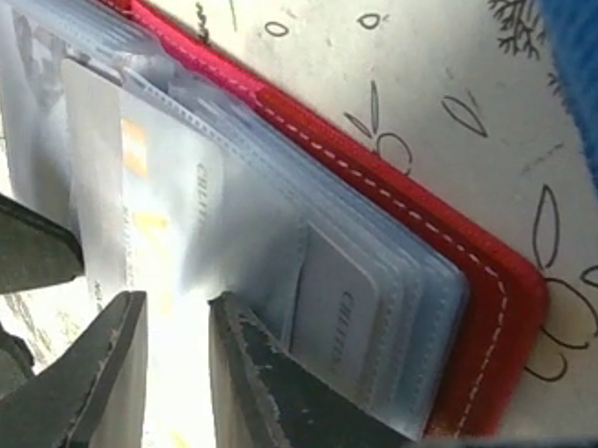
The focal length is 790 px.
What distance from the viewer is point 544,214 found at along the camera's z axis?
0.331 ft

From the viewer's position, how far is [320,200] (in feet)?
0.412

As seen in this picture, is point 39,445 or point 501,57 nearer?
point 39,445

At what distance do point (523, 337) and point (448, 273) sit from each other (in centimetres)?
1.2

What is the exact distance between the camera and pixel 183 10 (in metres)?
0.147

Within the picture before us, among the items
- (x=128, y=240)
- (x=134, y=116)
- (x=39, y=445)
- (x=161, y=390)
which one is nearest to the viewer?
(x=39, y=445)

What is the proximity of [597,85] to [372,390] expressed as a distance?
7.8 centimetres

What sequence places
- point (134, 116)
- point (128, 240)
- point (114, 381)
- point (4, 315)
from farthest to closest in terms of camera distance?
point (4, 315), point (128, 240), point (134, 116), point (114, 381)

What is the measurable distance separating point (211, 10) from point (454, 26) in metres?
0.055

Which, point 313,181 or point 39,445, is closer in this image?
point 39,445

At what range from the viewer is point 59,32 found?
163 mm

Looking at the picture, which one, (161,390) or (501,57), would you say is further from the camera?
(161,390)

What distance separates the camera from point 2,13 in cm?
17.8

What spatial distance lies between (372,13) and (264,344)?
0.048m

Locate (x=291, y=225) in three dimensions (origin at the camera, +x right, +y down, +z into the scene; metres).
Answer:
(-0.002, 0.000, 0.130)

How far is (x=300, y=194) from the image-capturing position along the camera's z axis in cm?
12.7

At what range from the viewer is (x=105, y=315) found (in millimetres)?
123

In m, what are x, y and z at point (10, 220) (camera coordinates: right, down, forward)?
(-0.071, -0.001, 0.187)

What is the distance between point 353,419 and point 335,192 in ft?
0.154

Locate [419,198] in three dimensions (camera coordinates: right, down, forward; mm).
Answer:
(17, -4, 116)

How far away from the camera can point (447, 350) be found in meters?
0.117

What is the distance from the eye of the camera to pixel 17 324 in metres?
0.336
